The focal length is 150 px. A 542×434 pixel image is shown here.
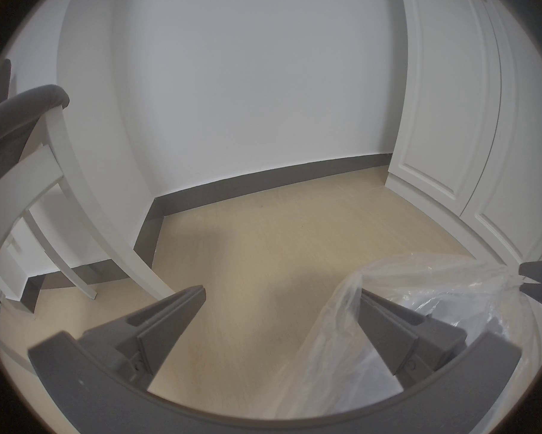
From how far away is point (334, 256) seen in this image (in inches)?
15.97

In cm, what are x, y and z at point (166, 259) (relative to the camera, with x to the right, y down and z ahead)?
(-32.4, 13.4, 41.6)

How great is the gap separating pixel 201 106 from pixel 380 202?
0.79 meters

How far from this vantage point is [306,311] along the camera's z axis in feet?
0.98

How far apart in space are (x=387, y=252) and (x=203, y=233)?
0.60 m

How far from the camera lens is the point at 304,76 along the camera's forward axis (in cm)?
44.1

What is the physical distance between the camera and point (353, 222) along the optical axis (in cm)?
50.3

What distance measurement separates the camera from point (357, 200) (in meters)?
0.60

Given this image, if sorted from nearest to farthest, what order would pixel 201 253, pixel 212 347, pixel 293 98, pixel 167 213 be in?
pixel 212 347 → pixel 201 253 → pixel 293 98 → pixel 167 213

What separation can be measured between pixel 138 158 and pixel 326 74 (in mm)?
782

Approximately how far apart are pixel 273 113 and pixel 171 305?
61.7 cm

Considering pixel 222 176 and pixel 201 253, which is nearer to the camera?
pixel 201 253

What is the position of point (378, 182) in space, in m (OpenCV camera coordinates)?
(0.598, -0.192, 0.732)

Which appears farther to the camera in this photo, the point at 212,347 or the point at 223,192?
the point at 223,192

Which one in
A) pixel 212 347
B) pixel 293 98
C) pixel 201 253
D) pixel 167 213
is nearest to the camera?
pixel 212 347

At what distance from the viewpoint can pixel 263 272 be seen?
1.261 ft

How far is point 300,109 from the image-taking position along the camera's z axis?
52.3cm

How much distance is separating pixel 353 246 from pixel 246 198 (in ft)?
1.49

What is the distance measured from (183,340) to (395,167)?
0.99 meters

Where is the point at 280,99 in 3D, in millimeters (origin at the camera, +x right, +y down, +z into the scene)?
(33, -431, 475)

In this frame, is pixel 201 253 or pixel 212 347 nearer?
pixel 212 347

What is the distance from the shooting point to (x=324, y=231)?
48.1 cm

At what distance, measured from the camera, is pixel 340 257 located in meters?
0.40
